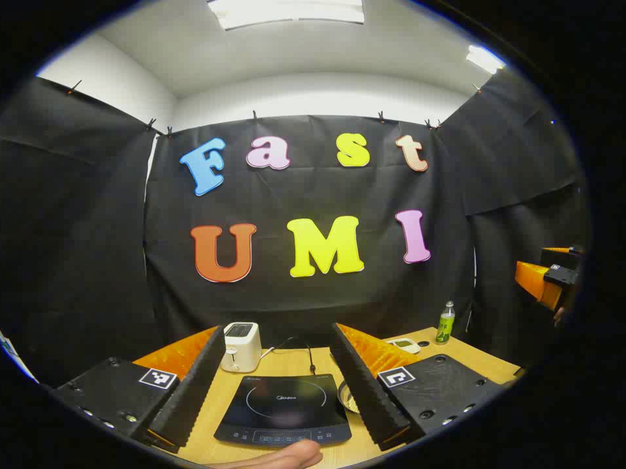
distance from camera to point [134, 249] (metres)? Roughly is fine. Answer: The depth is 0.77 m.
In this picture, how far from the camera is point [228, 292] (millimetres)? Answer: That's 926 mm.
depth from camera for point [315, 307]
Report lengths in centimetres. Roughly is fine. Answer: Depth: 98 cm.
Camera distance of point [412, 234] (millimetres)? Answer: 1092 mm, roughly.
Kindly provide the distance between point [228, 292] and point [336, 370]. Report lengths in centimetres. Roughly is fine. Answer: It comes to 65 cm.
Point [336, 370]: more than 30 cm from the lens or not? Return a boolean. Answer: True
